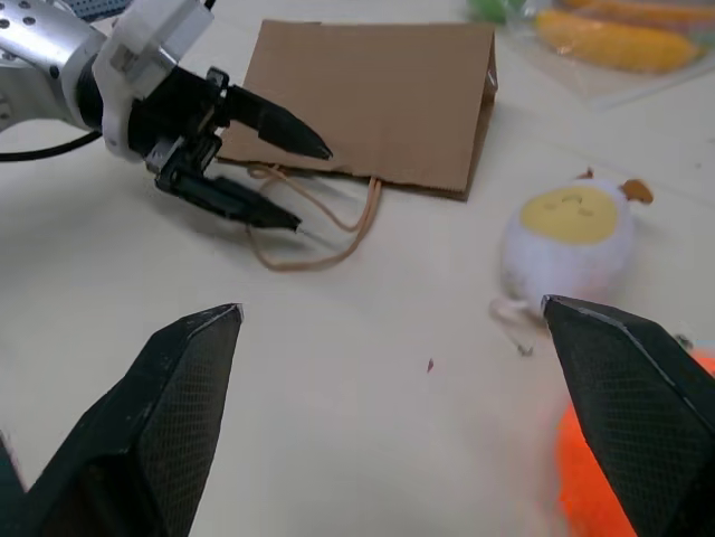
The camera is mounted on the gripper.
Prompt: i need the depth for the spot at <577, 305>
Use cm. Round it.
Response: about 9cm

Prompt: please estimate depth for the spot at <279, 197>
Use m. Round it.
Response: about 0.32m

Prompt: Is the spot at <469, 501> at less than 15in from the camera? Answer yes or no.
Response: yes

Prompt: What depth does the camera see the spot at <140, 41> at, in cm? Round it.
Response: about 20cm

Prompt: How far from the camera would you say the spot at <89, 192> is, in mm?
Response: about 328mm

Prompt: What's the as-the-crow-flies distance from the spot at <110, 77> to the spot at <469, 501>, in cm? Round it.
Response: about 26cm

